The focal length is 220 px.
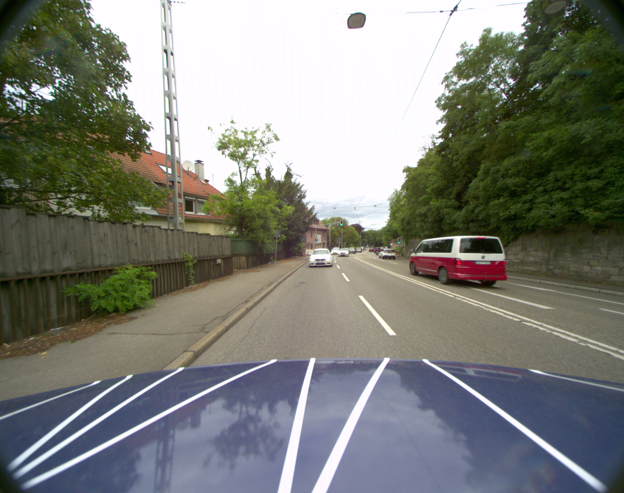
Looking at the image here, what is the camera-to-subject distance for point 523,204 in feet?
36.3

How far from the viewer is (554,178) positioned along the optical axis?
9.91 metres

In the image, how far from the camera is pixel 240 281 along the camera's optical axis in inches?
388

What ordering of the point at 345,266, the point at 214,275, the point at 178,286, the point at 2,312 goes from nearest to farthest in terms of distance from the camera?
the point at 2,312 < the point at 178,286 < the point at 214,275 < the point at 345,266

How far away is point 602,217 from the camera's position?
846 centimetres

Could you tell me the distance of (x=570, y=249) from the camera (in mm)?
10017

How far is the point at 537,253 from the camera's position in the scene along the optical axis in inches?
456

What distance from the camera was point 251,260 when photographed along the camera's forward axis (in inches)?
557

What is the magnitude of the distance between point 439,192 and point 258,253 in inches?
659

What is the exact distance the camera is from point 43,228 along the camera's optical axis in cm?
362

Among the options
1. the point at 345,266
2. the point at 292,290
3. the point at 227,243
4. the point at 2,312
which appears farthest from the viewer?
the point at 345,266

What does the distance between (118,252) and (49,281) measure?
1.36 m

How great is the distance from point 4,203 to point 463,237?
76.1ft

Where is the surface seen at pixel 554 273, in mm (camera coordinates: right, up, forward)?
(11687, -1193, 10606)

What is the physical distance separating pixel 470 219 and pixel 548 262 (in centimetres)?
518

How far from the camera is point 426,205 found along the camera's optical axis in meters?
25.9

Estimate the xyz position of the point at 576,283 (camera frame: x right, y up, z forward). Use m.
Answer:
(11.64, -1.50, 9.67)

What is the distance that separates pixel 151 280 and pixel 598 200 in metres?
15.5

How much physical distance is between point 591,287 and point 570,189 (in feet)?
13.6

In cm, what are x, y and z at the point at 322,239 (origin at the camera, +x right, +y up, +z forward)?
(255, 243, 5796)

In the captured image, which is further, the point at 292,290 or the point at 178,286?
the point at 292,290

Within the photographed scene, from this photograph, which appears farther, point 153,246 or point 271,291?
point 271,291
